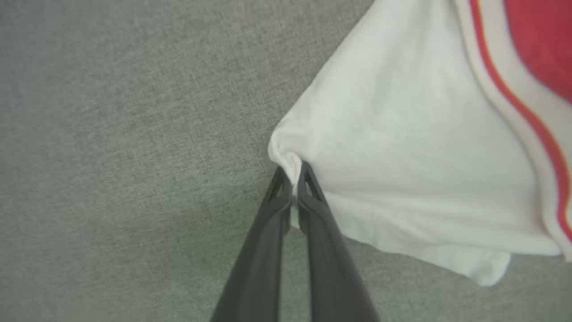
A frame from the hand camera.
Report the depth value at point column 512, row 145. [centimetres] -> 8.9 centimetres
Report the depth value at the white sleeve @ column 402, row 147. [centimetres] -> 9.2 centimetres
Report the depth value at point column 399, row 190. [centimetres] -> 9.5 centimetres
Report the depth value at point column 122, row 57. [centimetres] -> 9.3 centimetres
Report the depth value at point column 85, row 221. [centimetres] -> 10.8 centimetres
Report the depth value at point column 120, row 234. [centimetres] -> 10.8 centimetres
